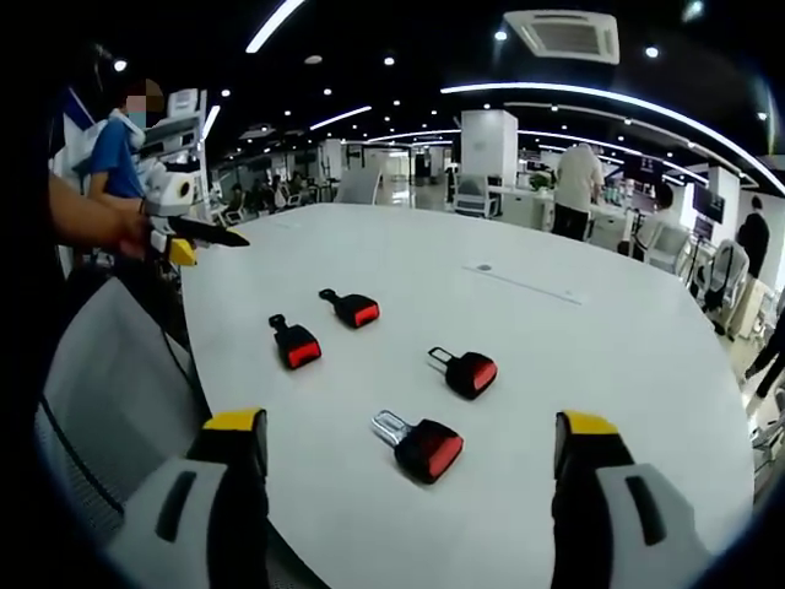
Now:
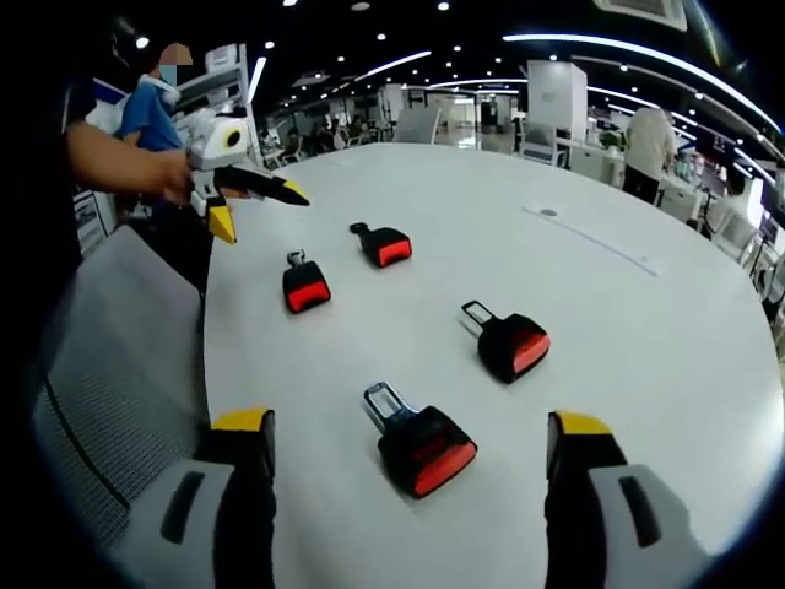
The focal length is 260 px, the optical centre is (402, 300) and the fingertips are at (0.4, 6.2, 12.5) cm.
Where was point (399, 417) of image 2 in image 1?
[403, 431]
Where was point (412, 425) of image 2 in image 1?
[415, 433]
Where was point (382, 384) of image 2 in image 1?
[384, 411]
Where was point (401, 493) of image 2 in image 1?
[417, 482]
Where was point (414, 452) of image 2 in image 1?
[423, 447]
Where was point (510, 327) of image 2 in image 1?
[466, 361]
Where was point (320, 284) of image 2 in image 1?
[314, 343]
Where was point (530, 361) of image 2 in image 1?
[485, 382]
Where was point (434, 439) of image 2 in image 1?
[434, 439]
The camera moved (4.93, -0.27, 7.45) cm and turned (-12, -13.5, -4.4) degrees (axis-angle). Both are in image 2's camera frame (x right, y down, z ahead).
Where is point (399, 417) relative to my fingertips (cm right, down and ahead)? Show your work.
Same point in image 1: (403, 431)
Lens distortion: small
Corrected for the turn = (403, 431) rotated by (12, 13.5, 4.4) degrees = (455, 372)
Disparity in x = 455 - 399 = 56 px
Pixels from centre = 455 - 402 = 53 px
Depth = (focal length × move right - pixels from centre × move ahead) / disparity = (260 × 4.93 - 53 × 7.45) / 56 = (1281.8 - 394.85) / 56 = 886.95 / 56 = 15.8 cm
Right of the camera ≈ -0.2 cm
Down from the camera ≈ 7.7 cm
From the fingertips = (right, down, depth) - fingertips = (-0.2, 7.7, 15.8) - (0.4, 6.2, 12.5) = (-0.6, 1.5, 3.3) cm
Would the fingertips close on that exact spot? no
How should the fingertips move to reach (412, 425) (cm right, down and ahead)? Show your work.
Same point in image 1: (415, 433)
Lens distortion: small
Corrected for the turn = (415, 433) rotated by (12, 13.5, 4.4) degrees = (467, 376)
Disparity in x = 467 - 412 = 55 px
Pixels from centre = 467 - 402 = 65 px
Depth = (focal length × move right - pixels from centre × move ahead) / disparity = (260 × 4.93 - 65 × 7.45) / 55 = (1281.8 - 484.25) / 55 = 797.55 / 55 = 14.5 cm
Right of the camera ≈ 0.6 cm
Down from the camera ≈ 7.6 cm
From the fingertips = (right, down, depth) - fingertips = (0.6, 7.6, 14.5) - (0.4, 6.2, 12.5) = (0.2, 1.4, 2.0) cm
Would the fingertips close on that exact spot? no
